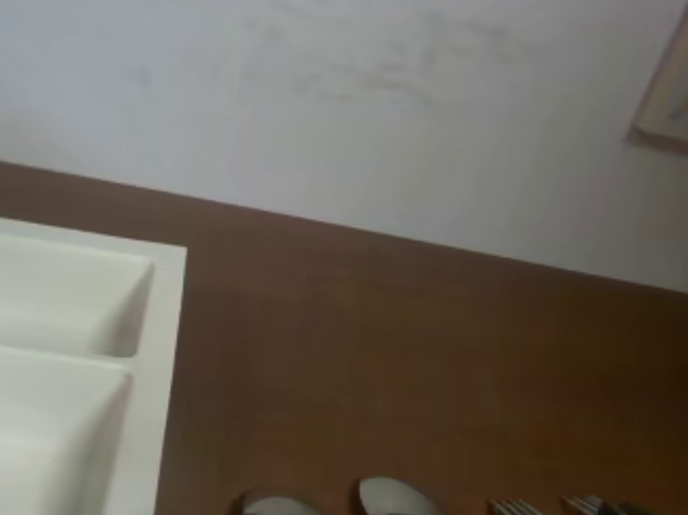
What is the Euclidean distance between pixel (x=62, y=409) and pixel (x=467, y=375)? In inches, please.
=> About 10.8 inches.
Distance between pixel (x=160, y=324) and pixel (x=84, y=190) please
In inches, please.
=> Estimated: 11.0 inches.
What's the depth of pixel (x=467, y=375) in this frame? In inches, please.
=> Pixel (x=467, y=375) sits about 18.8 inches away.
Compared to pixel (x=15, y=228), how much farther from the lens is pixel (x=84, y=190)? In inches, please.
=> Roughly 7.5 inches.
What is the true 3D distance from pixel (x=15, y=228) to pixel (x=388, y=90)? In inches, please.
=> Roughly 13.1 inches.
Estimate the distance from the camera to pixel (x=160, y=324). In inches, please.
=> Looks like 13.4 inches.
Taking pixel (x=62, y=409) as the reference, how far behind it is pixel (x=450, y=230) in depth? In inches, please.
=> It's 14.0 inches farther away.
